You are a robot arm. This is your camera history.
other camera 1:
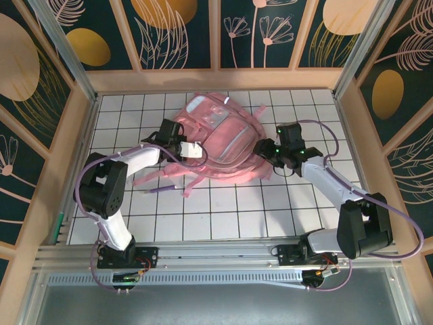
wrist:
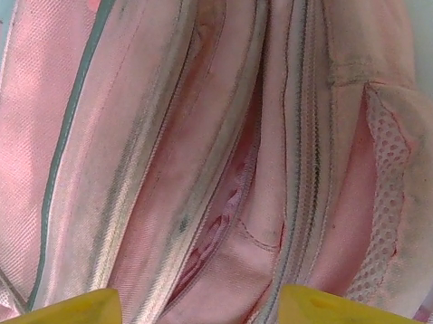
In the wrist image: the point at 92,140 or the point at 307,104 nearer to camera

The point at 307,104.

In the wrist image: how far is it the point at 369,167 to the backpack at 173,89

Roughly 8 cm.

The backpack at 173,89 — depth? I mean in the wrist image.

Roughly 14 cm.

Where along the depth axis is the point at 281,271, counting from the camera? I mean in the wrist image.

Roughly 13 cm.

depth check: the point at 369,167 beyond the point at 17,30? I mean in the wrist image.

No.

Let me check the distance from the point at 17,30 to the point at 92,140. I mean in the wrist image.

Roughly 10 cm.

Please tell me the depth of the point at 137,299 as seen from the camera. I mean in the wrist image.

Roughly 15 cm.

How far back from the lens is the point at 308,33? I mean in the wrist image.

Roughly 12 cm.

